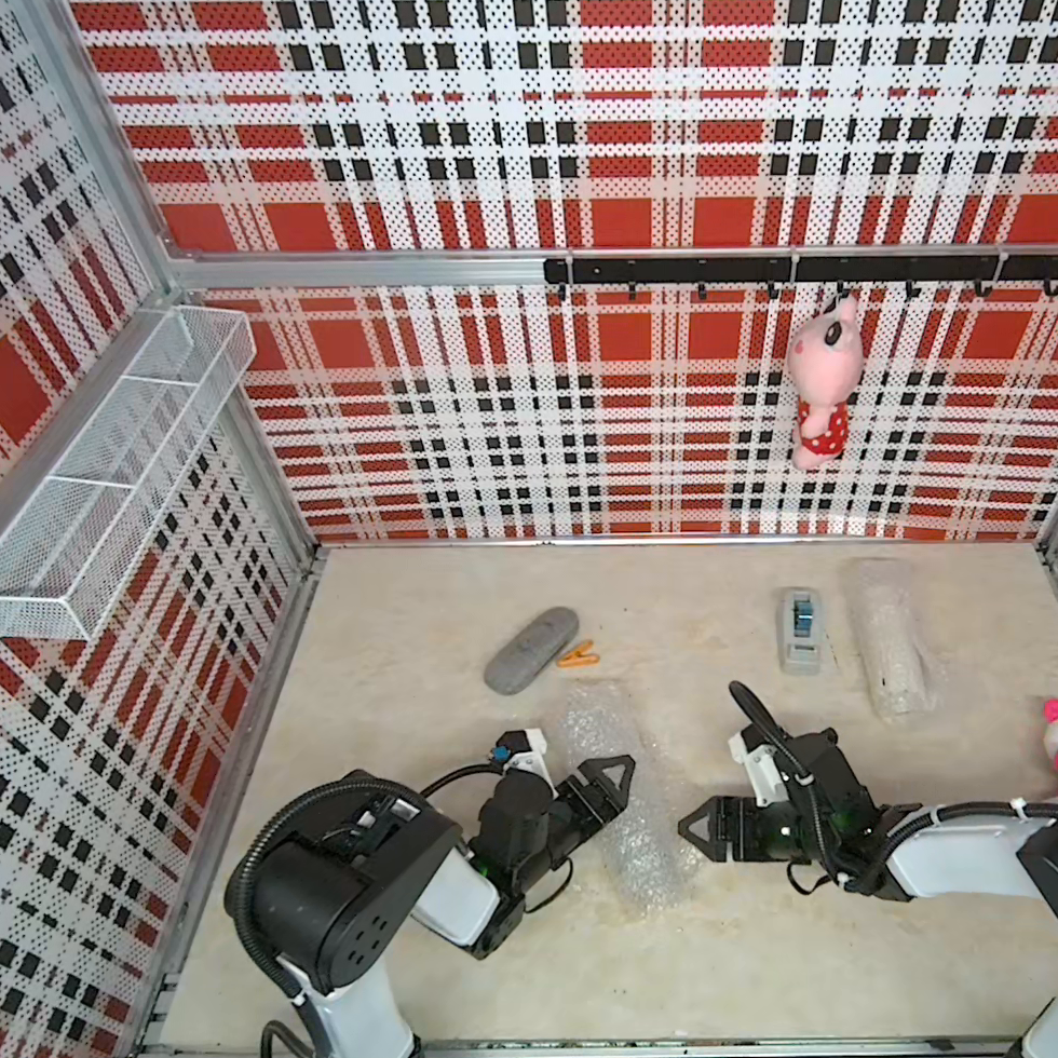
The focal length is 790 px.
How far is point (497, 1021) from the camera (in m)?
0.813
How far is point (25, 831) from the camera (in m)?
0.720
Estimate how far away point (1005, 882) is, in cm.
56.1
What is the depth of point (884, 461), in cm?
118.7
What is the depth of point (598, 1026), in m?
0.813
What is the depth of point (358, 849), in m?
0.560
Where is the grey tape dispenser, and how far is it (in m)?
(801, 611), 1.081 m
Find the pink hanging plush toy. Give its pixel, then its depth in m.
(822, 365), 0.924 m
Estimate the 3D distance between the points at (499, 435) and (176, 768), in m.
0.598
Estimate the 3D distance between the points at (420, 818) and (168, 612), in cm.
59.5
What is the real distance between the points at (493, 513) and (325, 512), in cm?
25.6
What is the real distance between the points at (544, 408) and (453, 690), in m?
0.408
